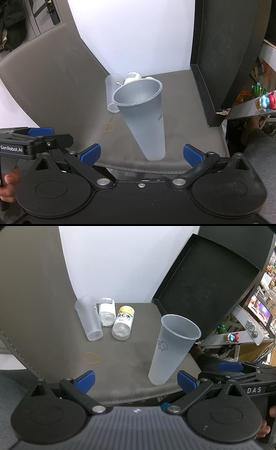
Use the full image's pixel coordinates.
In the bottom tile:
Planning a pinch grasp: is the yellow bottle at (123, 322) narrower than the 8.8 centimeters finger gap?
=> yes
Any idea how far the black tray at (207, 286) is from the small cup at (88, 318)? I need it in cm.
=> roughly 43.2 centimeters
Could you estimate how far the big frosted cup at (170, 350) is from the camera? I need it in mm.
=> roughly 246 millimeters
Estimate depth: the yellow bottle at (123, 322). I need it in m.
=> roughly 0.405 meters
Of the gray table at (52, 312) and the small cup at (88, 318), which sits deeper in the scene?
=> the small cup
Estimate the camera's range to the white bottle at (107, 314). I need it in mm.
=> roughly 423 millimeters
